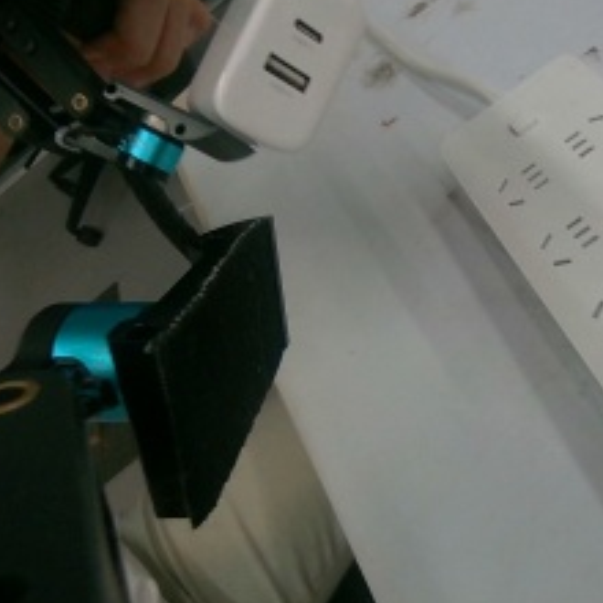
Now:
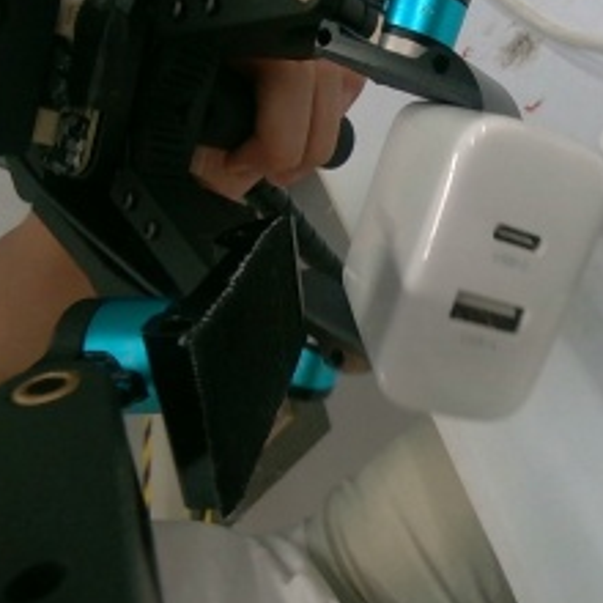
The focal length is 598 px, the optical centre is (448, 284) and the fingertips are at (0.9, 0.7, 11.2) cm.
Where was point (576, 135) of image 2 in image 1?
[421, 148]
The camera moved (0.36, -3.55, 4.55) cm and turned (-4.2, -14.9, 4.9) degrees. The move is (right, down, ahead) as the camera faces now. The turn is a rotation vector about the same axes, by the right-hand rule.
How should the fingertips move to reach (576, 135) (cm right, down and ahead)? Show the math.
Match in image 1: (421, 148)
Lens distortion: small
Without the rotation = (421, 148) rotated by (4.2, 14.9, -4.9) degrees = (565, 94)
Disparity in y = 94 - 135 = -41 px
Pixels from centre = 94 - 284 = -190 px
Depth = (focal length * move down - pixels from centre * move ahead) / disparity = (598 * (-3.55) - (-190) * 4.55) / (-41) = (-2122.9 - (-864.5)) / (-41) = -1258.4 / (-41) = 30.7 cm
Right of the camera = (x - centre x) * depth / focal length = (576 - 448) * 30.7 / 598 = 6.6 cm
Down from the camera = (y - centre y) * depth / focal length = (135 - 284) * 30.7 / 598 = -7.6 cm
From the fingertips = (right, down, depth) - fingertips = (6.6, -7.6, 30.7) - (0.9, 0.7, 11.2) = (5.7, -8.3, 19.5) cm
Would closing now pinch that exact spot? no
